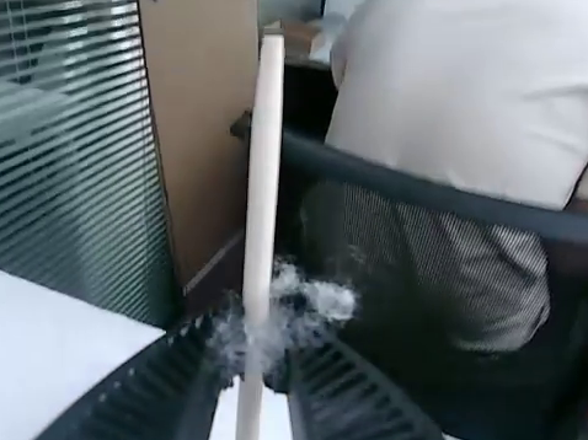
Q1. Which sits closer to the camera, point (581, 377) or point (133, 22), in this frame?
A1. point (581, 377)

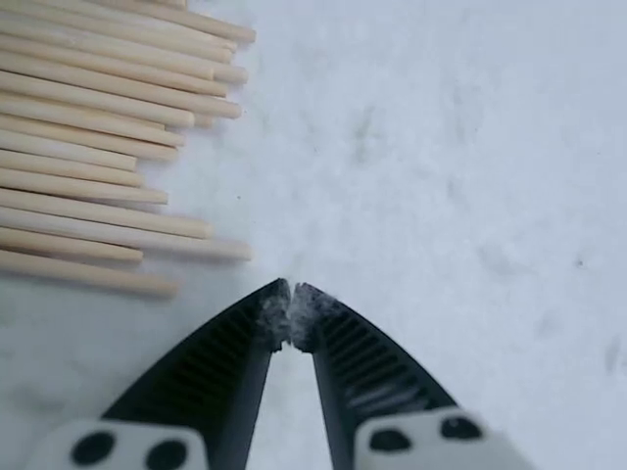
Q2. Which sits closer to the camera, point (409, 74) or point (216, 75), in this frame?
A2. point (216, 75)

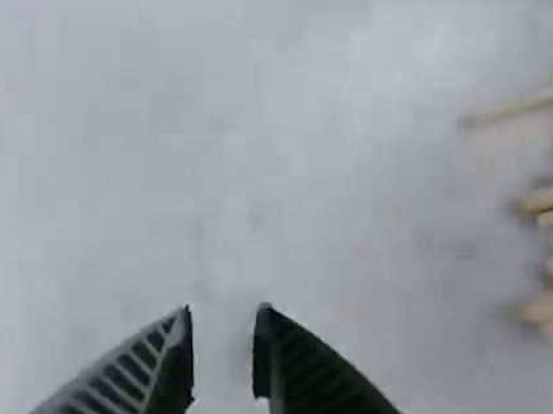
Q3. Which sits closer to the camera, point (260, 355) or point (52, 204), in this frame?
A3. point (260, 355)

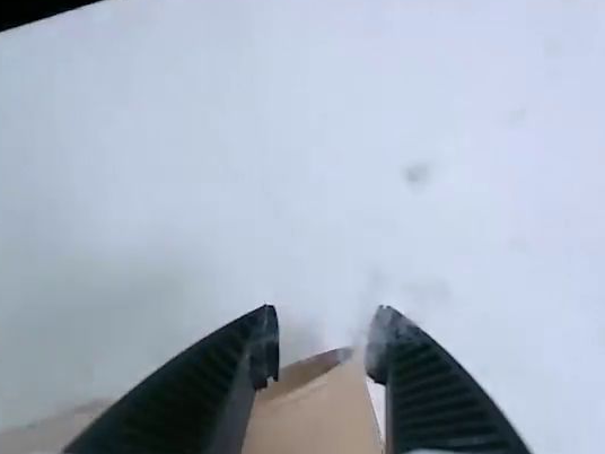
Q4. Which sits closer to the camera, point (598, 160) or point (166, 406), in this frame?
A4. point (166, 406)

